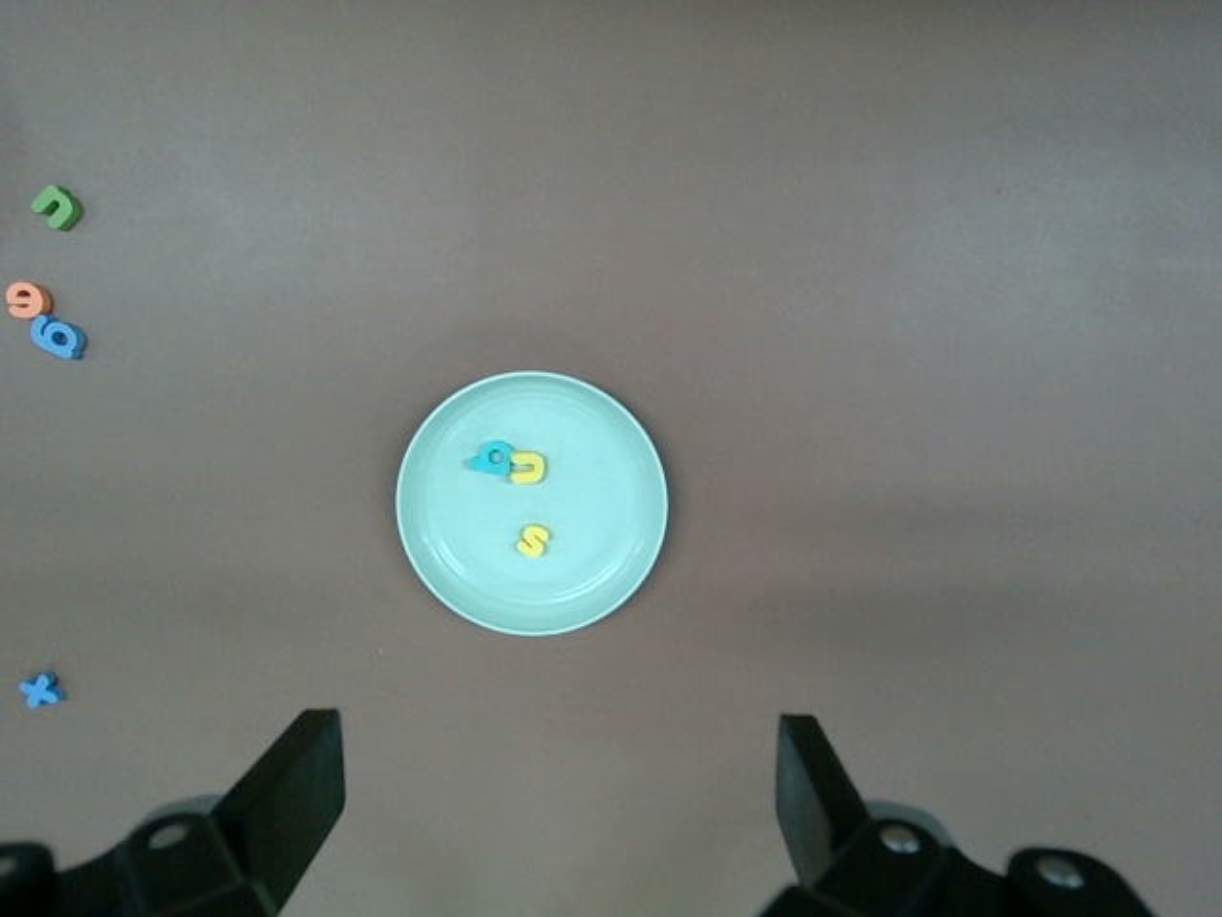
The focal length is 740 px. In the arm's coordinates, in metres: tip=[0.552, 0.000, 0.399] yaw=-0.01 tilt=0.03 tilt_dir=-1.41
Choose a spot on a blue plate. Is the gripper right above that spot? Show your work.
Blue plate: at (600, 495)
Spot straight below the gripper: (593, 463)
Gap right in the picture ≈ 0.005 m
Gap up in the picture ≈ -0.025 m
Picture right, in the arm's axes = (cos(yaw), sin(yaw)) = (cos(-0.01), sin(-0.01)) = (1.000, -0.010)
Picture up, in the arm's axes = (-sin(yaw), cos(yaw)) = (0.010, 1.000)
Move = gap right · picture right + gap up · picture up = 0.005 · (1.000, -0.010) + (-0.025) · (0.010, 1.000) = (0.005, -0.025) m
Target = tip + move = (0.552, 0.000) + (0.005, -0.025) = (0.557, -0.025) m
Length of the move = √(0.005² + (-0.025)²) = 0.025 m
Lined up (within 0.02 m)? 0.025 ≥ 0.02, so no
